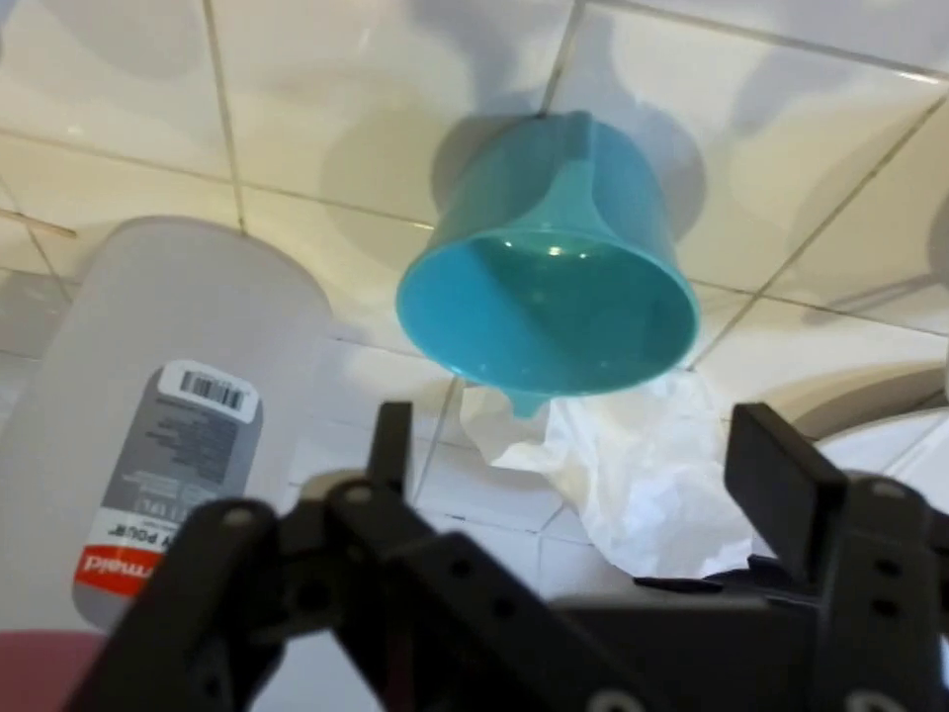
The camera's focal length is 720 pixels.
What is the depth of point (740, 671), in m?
0.08
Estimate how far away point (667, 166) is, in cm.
25.2
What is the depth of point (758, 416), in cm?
15.3
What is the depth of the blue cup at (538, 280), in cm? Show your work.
Actual span ~ 9.7 cm
Endpoints: (492, 141), (576, 395)
Span in the image = sqrt((576 - 492)**2 + (395 - 141)**2) = 268 px
Distance = focal length * actual span / span in the image = 720 * 9.7 / 268 = 26.1 cm
